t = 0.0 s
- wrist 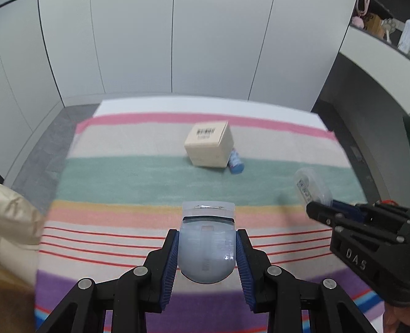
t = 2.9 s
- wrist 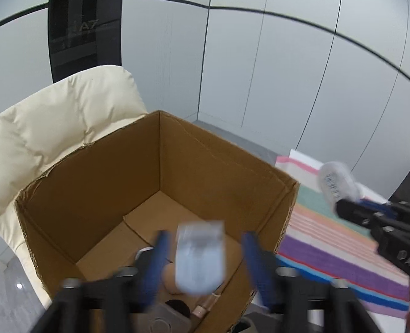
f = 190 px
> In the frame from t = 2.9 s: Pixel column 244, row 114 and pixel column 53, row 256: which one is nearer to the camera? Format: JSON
{"result": "pixel column 53, row 256"}
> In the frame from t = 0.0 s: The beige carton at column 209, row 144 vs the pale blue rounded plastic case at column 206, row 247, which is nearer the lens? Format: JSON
{"result": "pale blue rounded plastic case"}
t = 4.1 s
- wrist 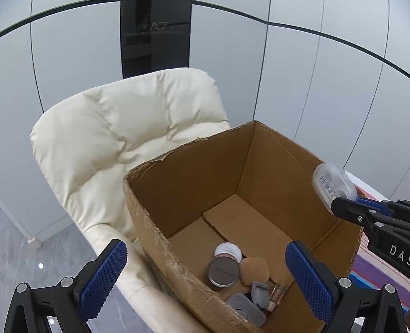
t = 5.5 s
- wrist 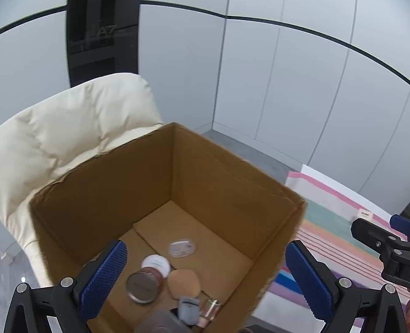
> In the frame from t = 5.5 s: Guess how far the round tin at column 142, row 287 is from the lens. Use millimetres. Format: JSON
{"result_mm": 243}
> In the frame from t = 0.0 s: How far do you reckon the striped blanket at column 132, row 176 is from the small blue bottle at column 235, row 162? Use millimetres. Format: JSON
{"result_mm": 147}
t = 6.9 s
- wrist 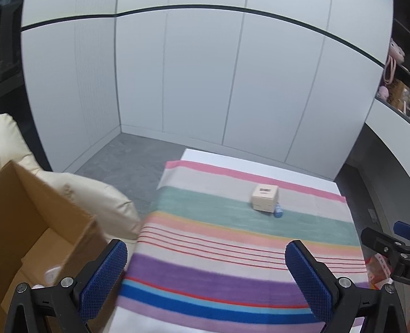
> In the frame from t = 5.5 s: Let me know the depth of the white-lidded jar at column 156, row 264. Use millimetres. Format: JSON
{"result_mm": 320}
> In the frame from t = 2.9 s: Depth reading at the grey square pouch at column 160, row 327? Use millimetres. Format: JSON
{"result_mm": 208}
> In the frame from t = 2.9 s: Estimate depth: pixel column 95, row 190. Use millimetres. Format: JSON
{"result_mm": 282}
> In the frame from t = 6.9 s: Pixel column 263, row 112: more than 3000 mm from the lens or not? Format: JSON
{"result": false}
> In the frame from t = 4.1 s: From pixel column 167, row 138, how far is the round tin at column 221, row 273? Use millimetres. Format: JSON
{"result_mm": 361}
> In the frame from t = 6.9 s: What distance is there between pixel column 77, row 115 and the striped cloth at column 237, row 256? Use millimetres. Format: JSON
{"result_mm": 1239}
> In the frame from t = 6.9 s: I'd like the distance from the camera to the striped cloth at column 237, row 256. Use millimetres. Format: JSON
{"result_mm": 333}
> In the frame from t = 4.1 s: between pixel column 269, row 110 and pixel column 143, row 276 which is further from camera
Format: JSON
{"result": "pixel column 269, row 110"}
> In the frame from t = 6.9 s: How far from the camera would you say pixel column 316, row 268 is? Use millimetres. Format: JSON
{"result_mm": 70}
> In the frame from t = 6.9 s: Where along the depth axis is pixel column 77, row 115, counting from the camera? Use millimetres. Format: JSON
{"result_mm": 1008}
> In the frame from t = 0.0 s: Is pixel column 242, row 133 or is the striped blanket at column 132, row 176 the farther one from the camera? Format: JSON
{"result": "pixel column 242, row 133"}
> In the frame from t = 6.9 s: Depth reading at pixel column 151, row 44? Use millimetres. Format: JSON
{"result_mm": 1042}
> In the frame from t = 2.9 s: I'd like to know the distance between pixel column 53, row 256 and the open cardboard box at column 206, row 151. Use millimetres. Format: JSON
{"result_mm": 304}
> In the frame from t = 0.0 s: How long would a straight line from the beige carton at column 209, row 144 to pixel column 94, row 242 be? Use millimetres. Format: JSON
{"result_mm": 190}
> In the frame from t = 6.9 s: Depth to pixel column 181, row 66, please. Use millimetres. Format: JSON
{"result_mm": 1096}
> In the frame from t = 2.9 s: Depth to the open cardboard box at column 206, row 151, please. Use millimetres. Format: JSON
{"result_mm": 324}
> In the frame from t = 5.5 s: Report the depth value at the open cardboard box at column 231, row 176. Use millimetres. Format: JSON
{"result_mm": 320}
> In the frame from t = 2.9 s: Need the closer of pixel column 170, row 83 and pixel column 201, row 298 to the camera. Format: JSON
{"result": "pixel column 201, row 298"}
